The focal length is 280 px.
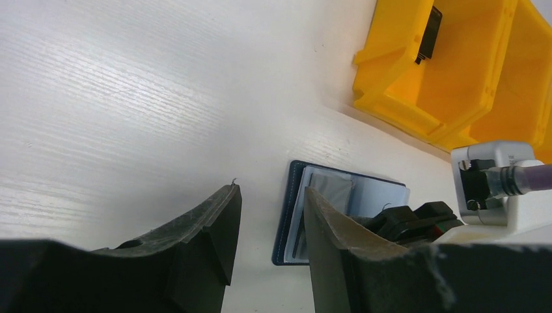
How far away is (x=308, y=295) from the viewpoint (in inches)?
11.70

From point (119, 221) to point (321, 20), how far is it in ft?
0.846

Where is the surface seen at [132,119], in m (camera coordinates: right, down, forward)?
(-0.112, -0.030, 0.213)

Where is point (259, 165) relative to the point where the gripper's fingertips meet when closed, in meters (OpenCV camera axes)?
(-0.014, -0.011, 0.113)

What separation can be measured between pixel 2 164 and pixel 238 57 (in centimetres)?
18.3

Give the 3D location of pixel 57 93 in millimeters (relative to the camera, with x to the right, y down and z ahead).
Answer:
(-152, -45, 191)

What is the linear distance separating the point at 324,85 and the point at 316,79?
1.2cm

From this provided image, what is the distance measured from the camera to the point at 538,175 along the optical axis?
119 mm

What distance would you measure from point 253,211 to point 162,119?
0.112 meters

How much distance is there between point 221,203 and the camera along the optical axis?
0.113 meters

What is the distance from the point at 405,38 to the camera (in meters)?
0.242

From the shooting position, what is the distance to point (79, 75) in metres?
0.196

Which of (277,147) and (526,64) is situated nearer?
(277,147)

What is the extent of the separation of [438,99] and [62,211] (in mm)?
375

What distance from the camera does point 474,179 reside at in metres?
0.134

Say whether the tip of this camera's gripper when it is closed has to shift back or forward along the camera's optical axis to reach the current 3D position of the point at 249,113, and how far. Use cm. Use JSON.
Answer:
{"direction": "forward", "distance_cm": 10.6}

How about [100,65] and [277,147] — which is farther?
[277,147]

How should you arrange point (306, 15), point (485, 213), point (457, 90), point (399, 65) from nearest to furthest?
point (485, 213) → point (399, 65) → point (306, 15) → point (457, 90)

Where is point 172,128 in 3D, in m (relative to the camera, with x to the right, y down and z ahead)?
(-0.086, -0.025, 0.226)

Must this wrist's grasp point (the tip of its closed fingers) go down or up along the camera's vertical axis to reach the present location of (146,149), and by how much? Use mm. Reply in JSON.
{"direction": "up", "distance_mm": 24}

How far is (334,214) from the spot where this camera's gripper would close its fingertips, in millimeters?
54

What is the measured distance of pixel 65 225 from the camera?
198mm

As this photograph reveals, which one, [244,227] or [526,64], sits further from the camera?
[526,64]

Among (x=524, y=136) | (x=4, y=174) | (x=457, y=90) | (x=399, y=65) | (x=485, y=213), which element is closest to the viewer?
(x=485, y=213)

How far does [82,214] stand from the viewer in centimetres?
20.2

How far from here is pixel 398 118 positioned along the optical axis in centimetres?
29.6

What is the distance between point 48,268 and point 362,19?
34.0 centimetres
